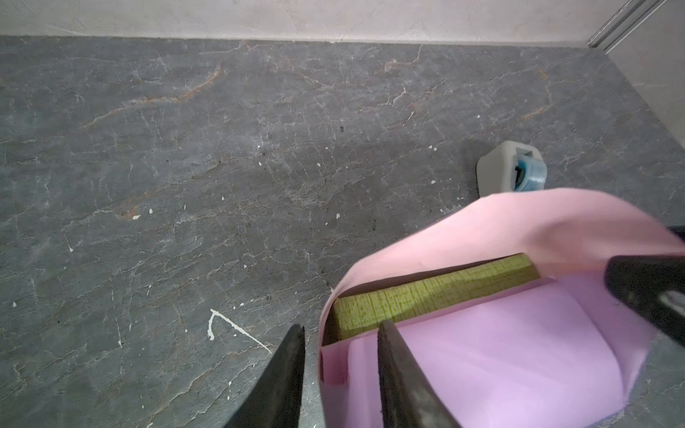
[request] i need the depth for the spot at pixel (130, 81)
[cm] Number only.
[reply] 32.1
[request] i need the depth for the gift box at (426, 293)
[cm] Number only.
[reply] 13.2
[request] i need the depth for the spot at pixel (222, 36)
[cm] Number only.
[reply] 38.1
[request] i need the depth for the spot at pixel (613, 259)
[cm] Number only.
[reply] 9.5
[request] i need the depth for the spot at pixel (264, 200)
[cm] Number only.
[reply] 27.9
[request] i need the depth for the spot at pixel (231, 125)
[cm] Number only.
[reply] 31.3
